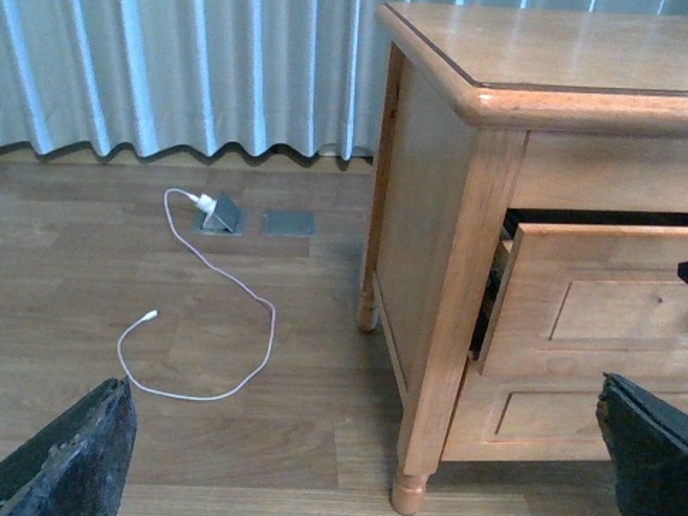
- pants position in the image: pants not visible
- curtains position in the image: (134, 40)
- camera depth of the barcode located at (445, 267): not in this picture
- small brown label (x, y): no small brown label in this image
